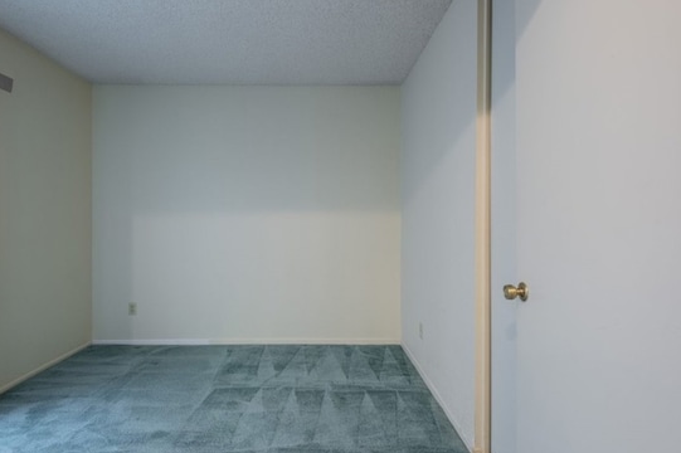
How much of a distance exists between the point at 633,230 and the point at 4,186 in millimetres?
3312

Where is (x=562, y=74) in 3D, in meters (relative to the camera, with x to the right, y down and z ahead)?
(0.63, -0.43, 1.14)

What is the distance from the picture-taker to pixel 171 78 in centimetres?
337

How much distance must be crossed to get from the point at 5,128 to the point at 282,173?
2043mm

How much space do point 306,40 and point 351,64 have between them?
543 mm

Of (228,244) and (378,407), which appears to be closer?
(378,407)

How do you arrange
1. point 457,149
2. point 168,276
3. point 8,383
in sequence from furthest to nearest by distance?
point 168,276 → point 8,383 → point 457,149

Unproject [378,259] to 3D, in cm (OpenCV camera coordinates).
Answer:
(35, 31, 370)

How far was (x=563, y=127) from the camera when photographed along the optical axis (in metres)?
1.14

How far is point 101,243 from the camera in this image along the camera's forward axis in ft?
11.6

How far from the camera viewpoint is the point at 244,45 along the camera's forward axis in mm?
2747

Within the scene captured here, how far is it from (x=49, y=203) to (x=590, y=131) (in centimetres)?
348

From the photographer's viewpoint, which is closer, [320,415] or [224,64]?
[320,415]

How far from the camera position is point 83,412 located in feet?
7.46

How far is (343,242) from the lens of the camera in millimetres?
3677

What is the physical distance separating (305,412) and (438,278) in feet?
3.77

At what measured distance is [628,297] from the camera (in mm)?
939

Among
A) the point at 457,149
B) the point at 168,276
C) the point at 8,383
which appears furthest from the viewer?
the point at 168,276

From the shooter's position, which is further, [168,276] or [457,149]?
[168,276]

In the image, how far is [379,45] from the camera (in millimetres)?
2800

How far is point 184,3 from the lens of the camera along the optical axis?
7.18 ft

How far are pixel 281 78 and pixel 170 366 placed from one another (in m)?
2.57

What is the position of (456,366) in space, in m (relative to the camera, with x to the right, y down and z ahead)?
(0.63, 0.76, 2.17)
